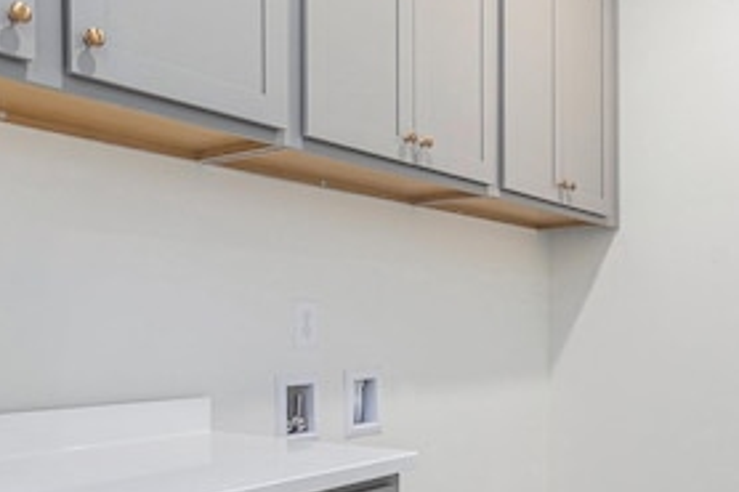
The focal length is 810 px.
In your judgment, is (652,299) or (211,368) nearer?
(211,368)

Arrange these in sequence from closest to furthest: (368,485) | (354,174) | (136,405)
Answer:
(368,485), (136,405), (354,174)

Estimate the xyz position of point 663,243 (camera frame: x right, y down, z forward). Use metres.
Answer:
(1.03, -0.01, 2.70)

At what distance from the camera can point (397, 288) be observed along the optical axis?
7.66 feet

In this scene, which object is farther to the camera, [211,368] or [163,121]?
[211,368]

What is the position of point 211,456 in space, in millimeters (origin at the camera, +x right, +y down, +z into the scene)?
(-283, 389, 1506)

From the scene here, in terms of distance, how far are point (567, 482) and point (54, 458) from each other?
6.32ft

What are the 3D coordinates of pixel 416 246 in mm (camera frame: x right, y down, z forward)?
(147, 5, 2415)

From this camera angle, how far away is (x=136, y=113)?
147cm

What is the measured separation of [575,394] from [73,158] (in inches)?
75.6

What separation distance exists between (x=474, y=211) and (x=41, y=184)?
4.29 ft

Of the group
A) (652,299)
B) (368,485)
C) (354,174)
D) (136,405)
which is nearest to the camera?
(368,485)

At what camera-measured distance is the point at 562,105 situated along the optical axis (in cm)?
251

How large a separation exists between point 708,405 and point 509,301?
2.53 feet

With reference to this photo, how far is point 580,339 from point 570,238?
0.38 meters

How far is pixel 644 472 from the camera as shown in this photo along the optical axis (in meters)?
2.66

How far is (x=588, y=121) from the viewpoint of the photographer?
104 inches

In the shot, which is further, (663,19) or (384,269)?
(663,19)

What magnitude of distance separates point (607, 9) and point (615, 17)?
71 mm

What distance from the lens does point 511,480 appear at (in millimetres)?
2723

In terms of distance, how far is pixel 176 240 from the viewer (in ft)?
5.94

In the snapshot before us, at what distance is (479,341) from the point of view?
2635 millimetres

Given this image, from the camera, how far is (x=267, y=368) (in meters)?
1.96
